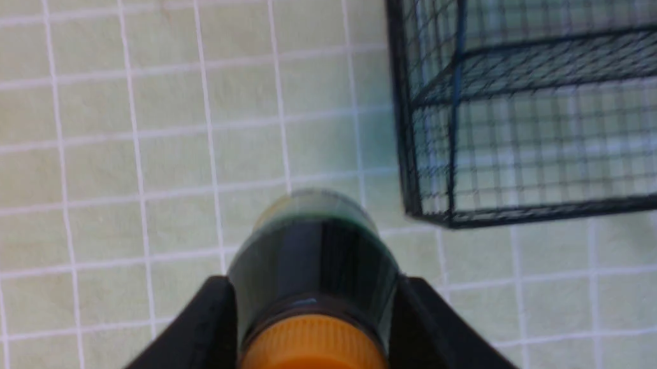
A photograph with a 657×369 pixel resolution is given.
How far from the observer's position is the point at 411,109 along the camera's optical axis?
334 mm

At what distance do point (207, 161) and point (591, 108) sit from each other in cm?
25.4

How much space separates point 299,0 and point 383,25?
0.057 metres

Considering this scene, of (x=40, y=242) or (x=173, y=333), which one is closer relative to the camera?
(x=173, y=333)

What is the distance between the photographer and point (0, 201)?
1.191ft

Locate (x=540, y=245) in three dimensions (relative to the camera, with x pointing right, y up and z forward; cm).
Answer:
(13.8, -4.0, 38.3)

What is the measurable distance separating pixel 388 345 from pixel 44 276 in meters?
0.315

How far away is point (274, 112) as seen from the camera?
373 mm

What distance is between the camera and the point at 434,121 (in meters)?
0.374

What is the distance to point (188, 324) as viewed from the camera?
9.3 centimetres

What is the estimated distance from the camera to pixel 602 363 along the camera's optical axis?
0.387 m

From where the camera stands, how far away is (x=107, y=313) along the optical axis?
0.367 m

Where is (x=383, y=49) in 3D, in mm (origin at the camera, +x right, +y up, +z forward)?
(36, 88, 376)

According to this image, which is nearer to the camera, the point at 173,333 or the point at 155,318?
the point at 173,333

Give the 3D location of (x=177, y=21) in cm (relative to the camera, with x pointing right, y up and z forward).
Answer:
(-9.8, 10.5, 36.8)

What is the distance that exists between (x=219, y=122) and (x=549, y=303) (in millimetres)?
245

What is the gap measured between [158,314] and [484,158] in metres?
0.234

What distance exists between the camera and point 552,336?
385mm

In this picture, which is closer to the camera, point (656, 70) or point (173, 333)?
point (173, 333)

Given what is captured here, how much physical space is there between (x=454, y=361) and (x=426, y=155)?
297 mm

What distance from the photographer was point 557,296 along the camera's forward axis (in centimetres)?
38.5
